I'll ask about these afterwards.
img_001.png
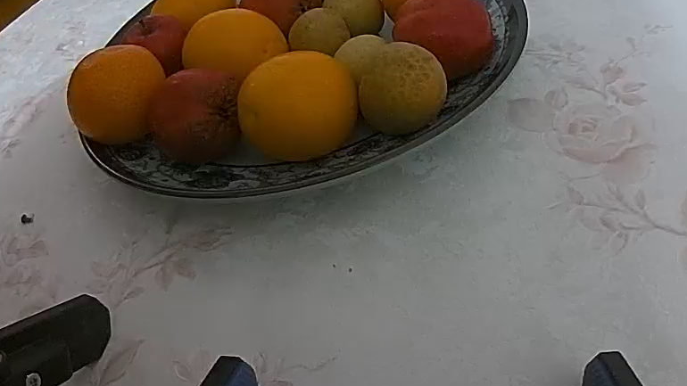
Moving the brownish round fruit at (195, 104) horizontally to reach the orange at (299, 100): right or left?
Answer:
right
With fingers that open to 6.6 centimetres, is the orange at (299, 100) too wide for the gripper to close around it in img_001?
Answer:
no
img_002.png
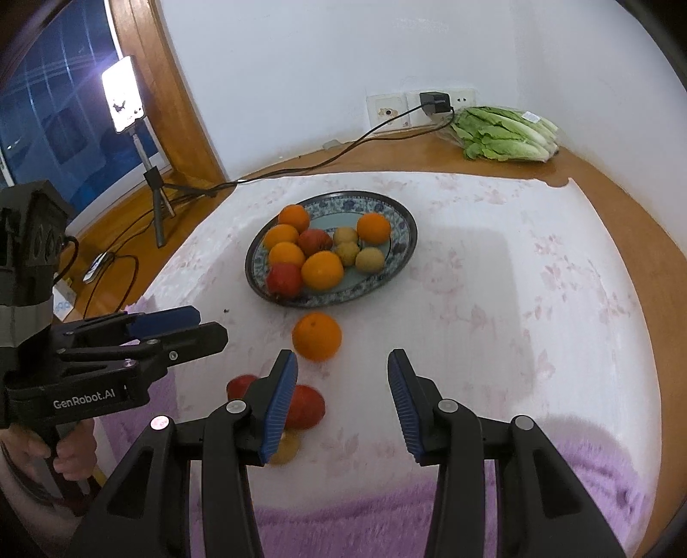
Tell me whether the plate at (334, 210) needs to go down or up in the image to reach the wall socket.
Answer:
up
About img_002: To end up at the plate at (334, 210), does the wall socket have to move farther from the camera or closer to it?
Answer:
closer
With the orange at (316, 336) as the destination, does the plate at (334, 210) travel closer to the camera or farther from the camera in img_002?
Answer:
closer
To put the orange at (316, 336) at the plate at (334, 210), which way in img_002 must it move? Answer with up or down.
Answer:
up
